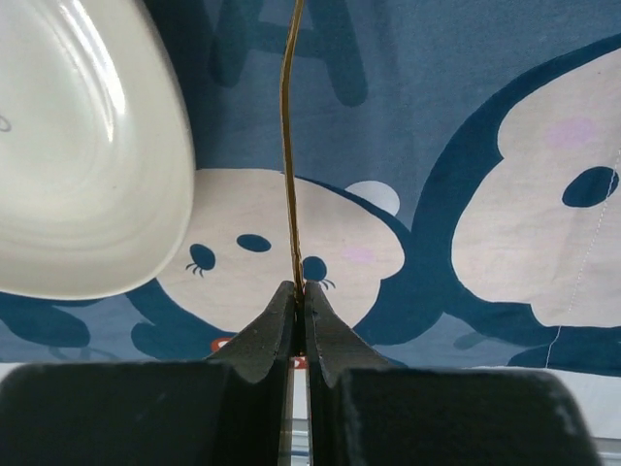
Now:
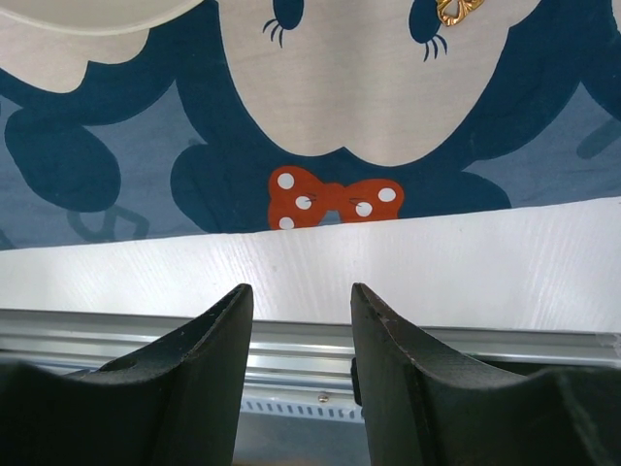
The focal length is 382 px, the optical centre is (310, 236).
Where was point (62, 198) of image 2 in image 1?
[42, 340]
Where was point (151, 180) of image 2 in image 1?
[115, 336]
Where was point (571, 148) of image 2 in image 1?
[448, 342]
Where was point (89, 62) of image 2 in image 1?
hidden
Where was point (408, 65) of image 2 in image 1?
hidden
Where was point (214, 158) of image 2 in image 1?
[164, 329]
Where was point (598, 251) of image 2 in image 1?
hidden
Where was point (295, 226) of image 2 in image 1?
hidden
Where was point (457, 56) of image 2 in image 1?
[344, 290]
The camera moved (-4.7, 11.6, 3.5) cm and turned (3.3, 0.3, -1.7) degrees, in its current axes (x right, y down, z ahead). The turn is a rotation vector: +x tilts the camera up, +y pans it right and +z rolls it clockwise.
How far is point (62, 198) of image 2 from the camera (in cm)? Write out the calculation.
In image 1: (42, 340)
Lens distortion: small
Corrected for the turn = (42, 340) rotated by (-3.3, -0.3, 1.7) degrees = (31, 356)
Disparity in y = 356 - 198 = 158 px
Pixels from centre = 356 - 236 = 120 px
Depth = (focal length * move down - pixels from centre * move ahead) / disparity = (382 * 11.6 - 120 * 3.5) / 158 = (4431.2 - 420) / 158 = 4011.2 / 158 = 25.4 cm
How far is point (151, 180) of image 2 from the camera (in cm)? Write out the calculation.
In image 1: (115, 336)
Lens distortion: small
Corrected for the turn = (115, 336) rotated by (-3.3, -0.3, 1.7) degrees = (106, 354)
Disparity in y = 354 - 180 = 174 px
Pixels from centre = 354 - 236 = 118 px
Depth = (focal length * move down - pixels from centre * move ahead) / disparity = (382 * 11.6 - 118 * 3.5) / 174 = (4431.2 - 413) / 174 = 4018.2 / 174 = 23.1 cm
